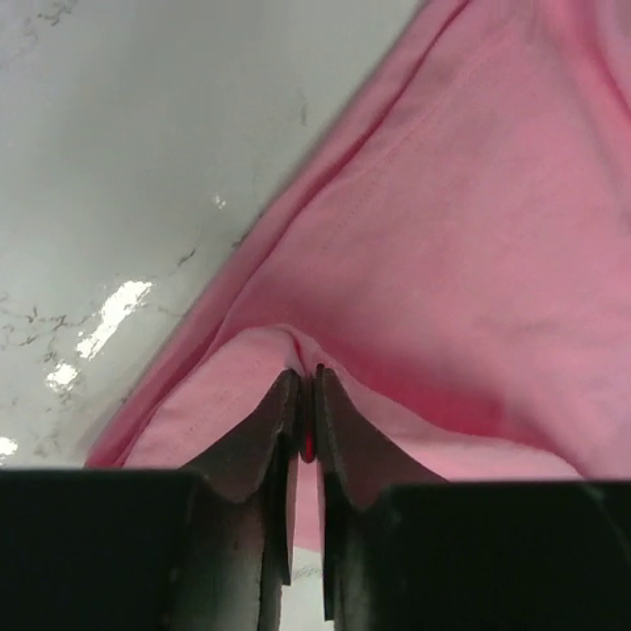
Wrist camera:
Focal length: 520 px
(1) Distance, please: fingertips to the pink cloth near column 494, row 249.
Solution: 0.104 m
